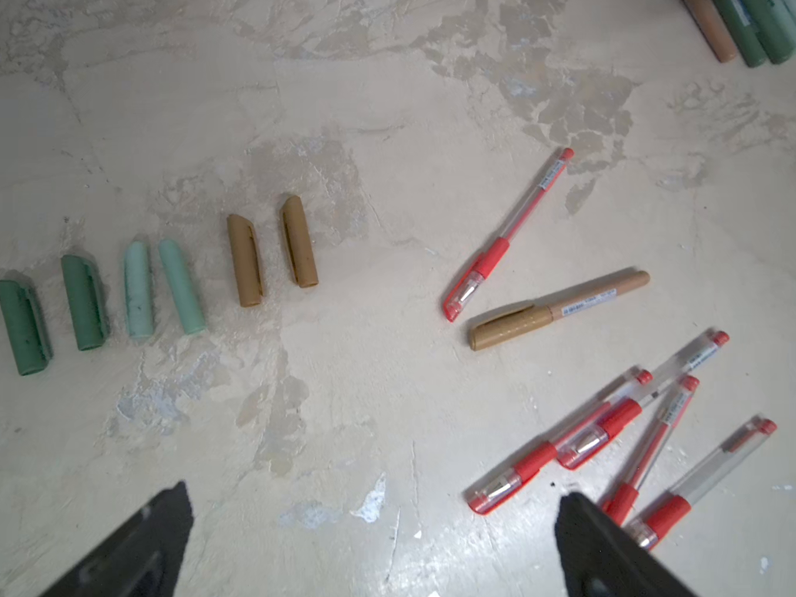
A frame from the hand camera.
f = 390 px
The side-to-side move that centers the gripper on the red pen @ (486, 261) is 8.2 centimetres right.
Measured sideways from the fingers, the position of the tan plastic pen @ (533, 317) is 11.2 centimetres right.
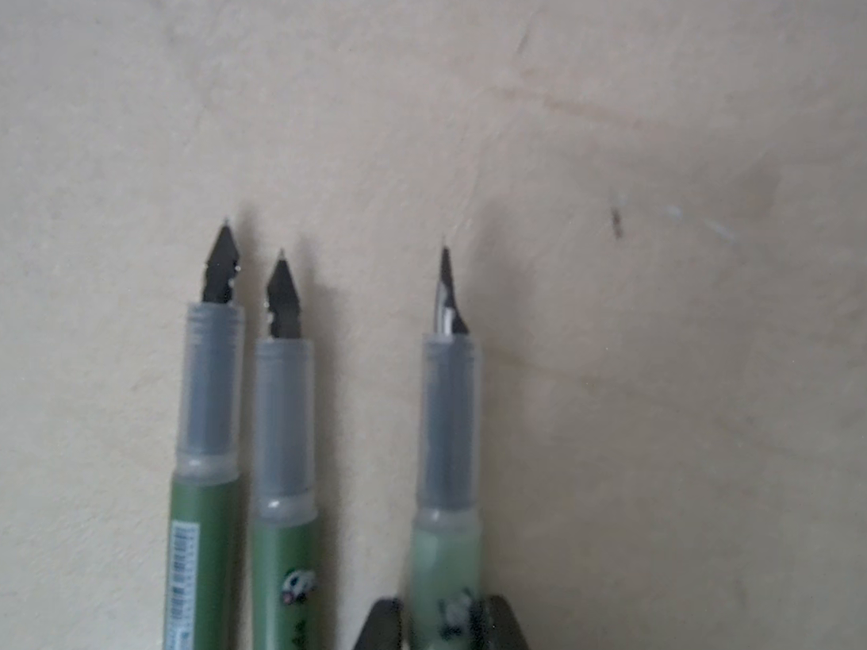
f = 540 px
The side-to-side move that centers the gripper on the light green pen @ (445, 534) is 0.2 centimetres right.
